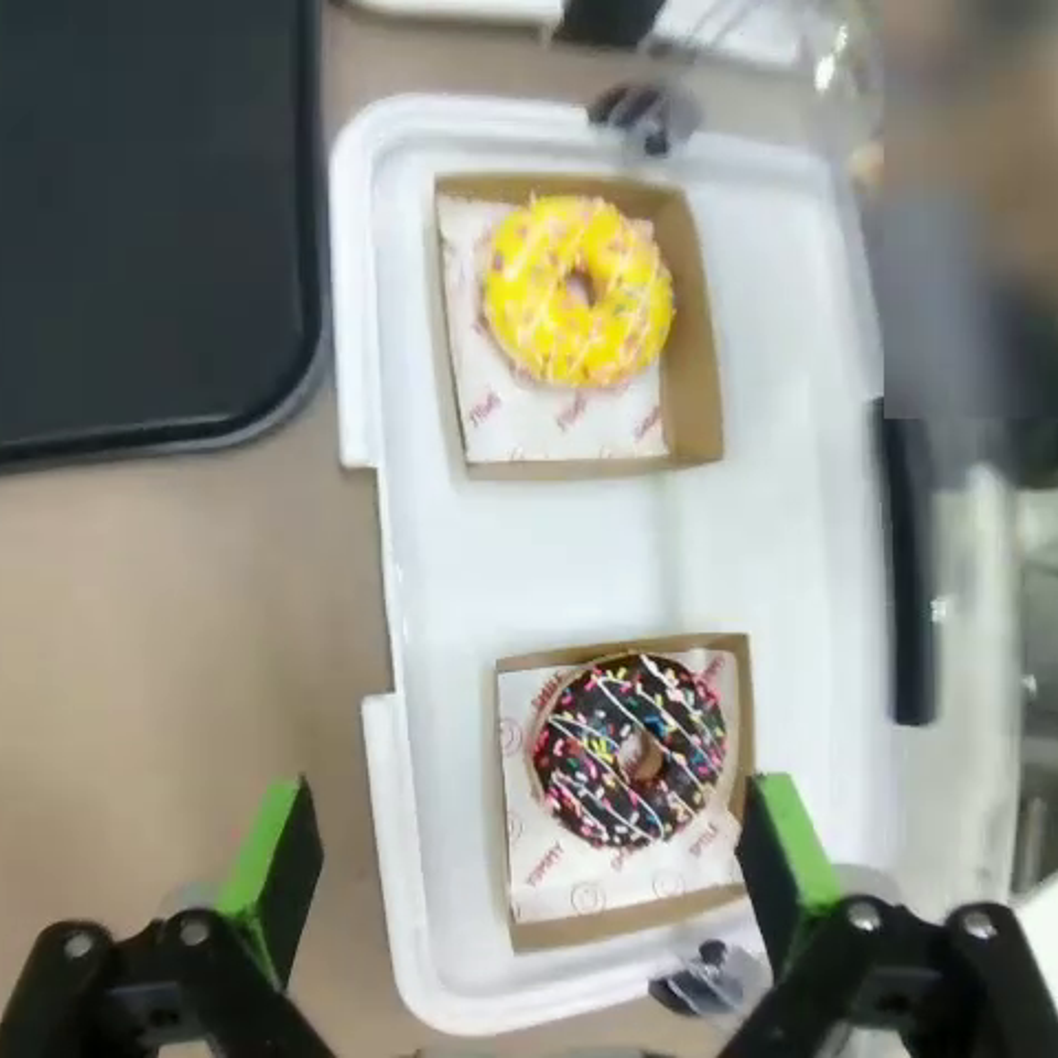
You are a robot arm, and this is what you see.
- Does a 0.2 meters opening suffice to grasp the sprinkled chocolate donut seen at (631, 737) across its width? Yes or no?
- Yes.
